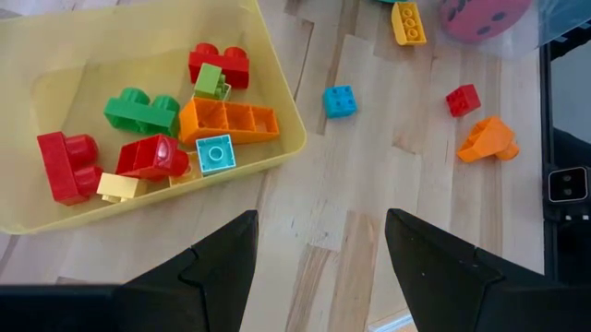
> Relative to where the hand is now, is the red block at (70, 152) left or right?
left
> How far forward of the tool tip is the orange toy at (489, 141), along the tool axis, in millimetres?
270 mm
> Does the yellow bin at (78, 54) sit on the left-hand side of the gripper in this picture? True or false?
true
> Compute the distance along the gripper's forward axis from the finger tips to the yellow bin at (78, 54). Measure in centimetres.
24.5 cm
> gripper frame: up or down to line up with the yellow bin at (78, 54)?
up
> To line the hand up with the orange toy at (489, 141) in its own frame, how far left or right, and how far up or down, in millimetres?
right 232 mm, down 40 mm
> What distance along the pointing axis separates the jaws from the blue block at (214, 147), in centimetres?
18.1 cm
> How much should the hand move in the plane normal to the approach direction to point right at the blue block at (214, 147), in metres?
left 0.091 m, down 0.023 m
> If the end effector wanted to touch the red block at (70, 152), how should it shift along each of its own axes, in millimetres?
left 224 mm, down 25 mm, forward 169 mm
